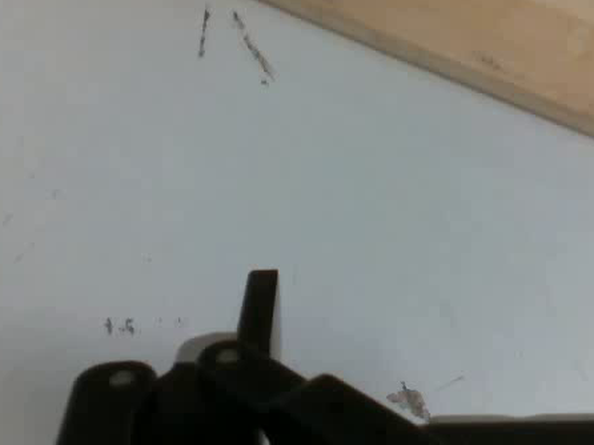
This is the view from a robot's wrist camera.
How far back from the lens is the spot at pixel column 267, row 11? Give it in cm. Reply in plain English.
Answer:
The spot at pixel column 267, row 11 is at a depth of 39.9 cm.
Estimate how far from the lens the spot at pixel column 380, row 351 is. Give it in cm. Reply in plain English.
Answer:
The spot at pixel column 380, row 351 lies at roughly 35.3 cm from the camera.
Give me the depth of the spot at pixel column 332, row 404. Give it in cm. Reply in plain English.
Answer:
In this image, the depth of the spot at pixel column 332, row 404 is roughly 11.5 cm.
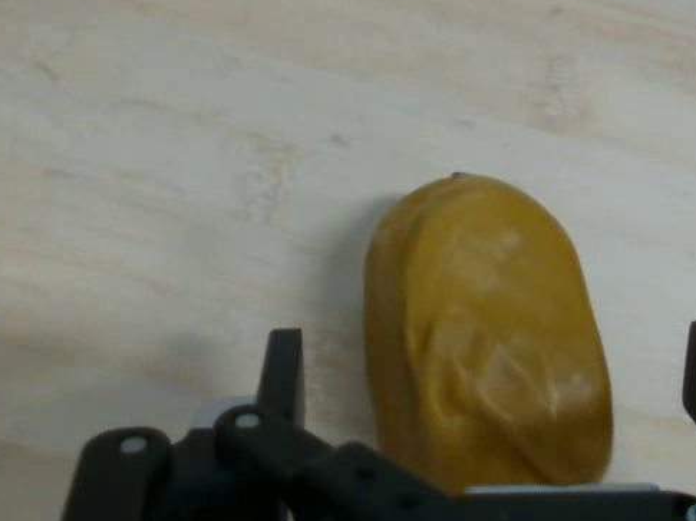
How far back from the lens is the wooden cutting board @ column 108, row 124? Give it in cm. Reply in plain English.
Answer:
The wooden cutting board @ column 108, row 124 is at a depth of 22.9 cm.
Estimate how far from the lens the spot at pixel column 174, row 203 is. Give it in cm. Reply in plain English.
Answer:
The spot at pixel column 174, row 203 lies at roughly 22.7 cm from the camera.
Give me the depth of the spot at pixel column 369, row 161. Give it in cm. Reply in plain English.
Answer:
In this image, the depth of the spot at pixel column 369, row 161 is roughly 23.5 cm.
